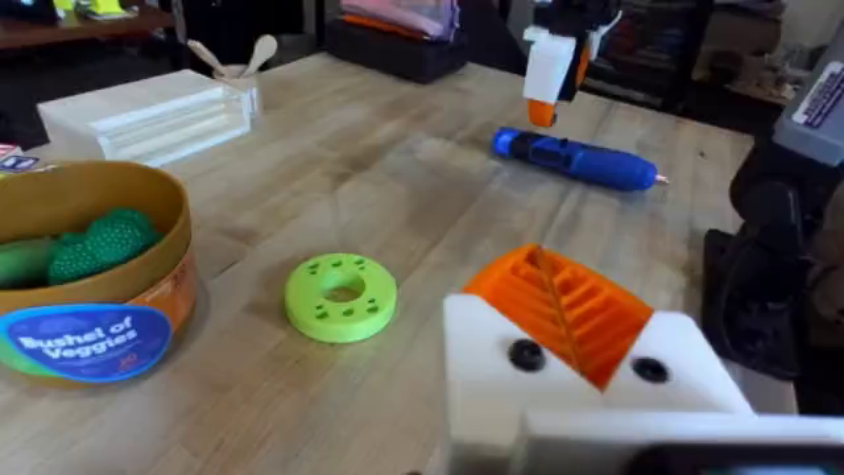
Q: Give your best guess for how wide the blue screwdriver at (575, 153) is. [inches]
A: 1.8 inches
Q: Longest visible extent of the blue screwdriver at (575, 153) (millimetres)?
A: 212 millimetres
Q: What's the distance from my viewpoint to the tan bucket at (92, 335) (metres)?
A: 0.273 metres
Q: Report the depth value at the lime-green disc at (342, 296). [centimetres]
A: 39.4 centimetres
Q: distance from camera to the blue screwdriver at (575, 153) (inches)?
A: 23.6 inches
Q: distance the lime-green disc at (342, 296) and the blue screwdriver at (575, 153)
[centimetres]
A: 36.5 centimetres
